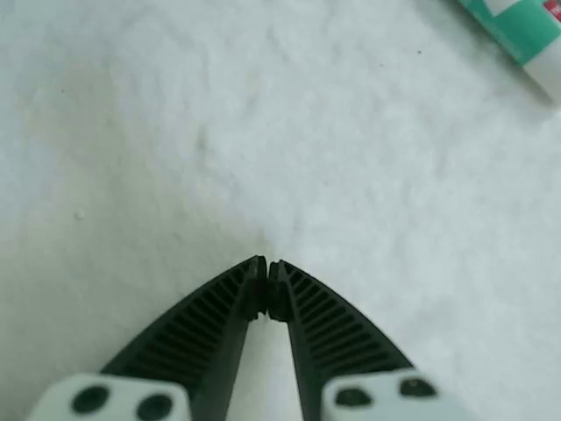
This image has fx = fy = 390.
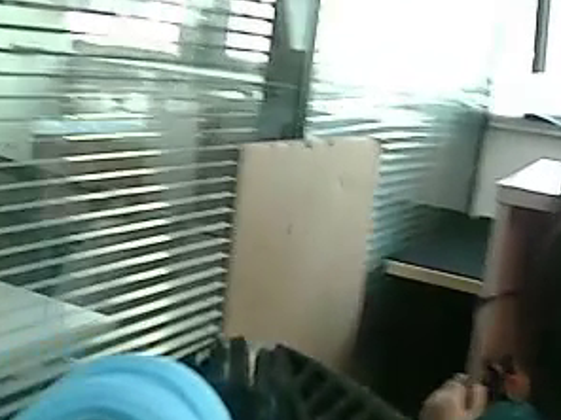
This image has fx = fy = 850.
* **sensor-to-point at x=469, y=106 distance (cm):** 193
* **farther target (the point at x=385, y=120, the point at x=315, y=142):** point at x=385, y=120
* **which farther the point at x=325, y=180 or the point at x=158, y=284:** point at x=325, y=180
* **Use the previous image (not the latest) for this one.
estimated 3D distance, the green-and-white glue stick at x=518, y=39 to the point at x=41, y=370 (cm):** 20
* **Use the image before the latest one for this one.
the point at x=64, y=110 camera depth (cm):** 15
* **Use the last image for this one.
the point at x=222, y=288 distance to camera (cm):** 122
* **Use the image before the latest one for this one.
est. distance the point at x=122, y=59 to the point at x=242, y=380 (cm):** 12
